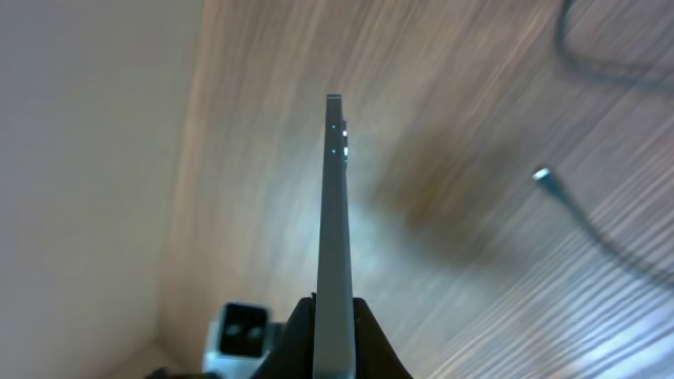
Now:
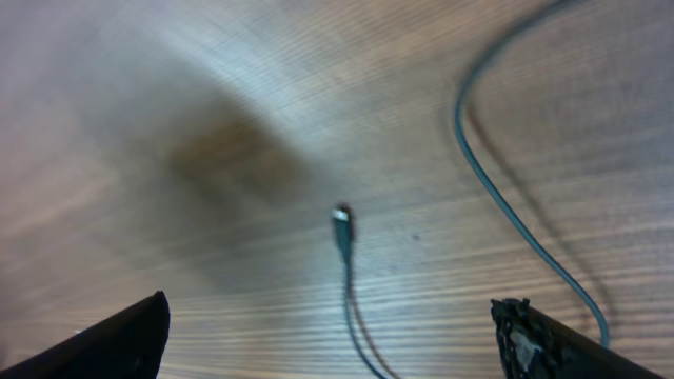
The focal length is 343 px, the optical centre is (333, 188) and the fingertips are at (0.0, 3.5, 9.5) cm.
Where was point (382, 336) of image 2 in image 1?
[647, 251]
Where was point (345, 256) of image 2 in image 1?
[565, 202]
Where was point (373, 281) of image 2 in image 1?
[603, 206]
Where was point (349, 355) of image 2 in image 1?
[635, 289]
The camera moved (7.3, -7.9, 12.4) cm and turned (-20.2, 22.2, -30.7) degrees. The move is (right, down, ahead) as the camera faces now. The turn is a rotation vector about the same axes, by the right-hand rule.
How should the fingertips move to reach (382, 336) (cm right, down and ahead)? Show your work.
In image 1: (647, 251)
Lens distortion: small
With the camera's turn undone = (647, 251) rotated by (20.2, -22.2, 30.7) degrees = (427, 218)
Disparity in y = 218 - 336 = -118 px
Pixels from centre = 218 - 188 = 30 px
Depth = (focal length * move down - pixels from centre * move ahead) / disparity = (343 * (-7.9) - 30 * 12.4) / (-118) = (-2709.7 - 372) / (-118) = -3081.7 / (-118) = 26.1 cm
Right of the camera = (x - centre x) * depth / focal length = (382 - 333) * 26.1 / 343 = 3.7 cm
Down from the camera = (y - centre y) * depth / focal length = (336 - 188) * 26.1 / 343 = 11.3 cm
From the fingertips = (right, down, depth) - fingertips = (3.7, 11.3, 26.1) - (0.0, 3.5, 9.5) = (3.7, 7.8, 16.6) cm
If I closed now, would that point be between the fingertips? no
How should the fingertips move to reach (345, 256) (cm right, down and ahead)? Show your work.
In image 1: (565, 202)
Lens distortion: small
With the camera's turn undone = (565, 202) rotated by (20.2, -22.2, 30.7) degrees = (406, 158)
Disparity in y = 158 - 256 = -98 px
Pixels from centre = 158 - 188 = -30 px
Depth = (focal length * move down - pixels from centre * move ahead) / disparity = (343 * (-7.9) - (-30) * 12.4) / (-98) = (-2709.7 - (-372)) / (-98) = -2337.7 / (-98) = 23.9 cm
Right of the camera = (x - centre x) * depth / focal length = (345 - 333) * 23.9 / 343 = 0.8 cm
Down from the camera = (y - centre y) * depth / focal length = (256 - 188) * 23.9 / 343 = 4.7 cm
From the fingertips = (right, down, depth) - fingertips = (0.8, 4.7, 23.9) - (0.0, 3.5, 9.5) = (0.8, 1.2, 14.4) cm
If I closed now, would that point be between the fingertips? no
